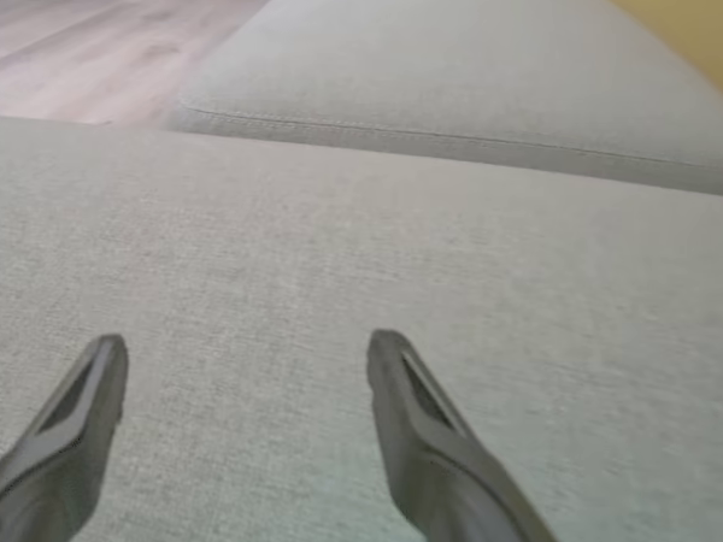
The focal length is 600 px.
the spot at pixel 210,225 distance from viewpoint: 0.25 m
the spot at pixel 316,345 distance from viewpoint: 0.20 m
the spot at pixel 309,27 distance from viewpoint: 0.68 m
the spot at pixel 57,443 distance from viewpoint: 0.07 m
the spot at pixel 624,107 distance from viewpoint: 0.56 m
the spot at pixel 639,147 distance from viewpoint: 0.53 m
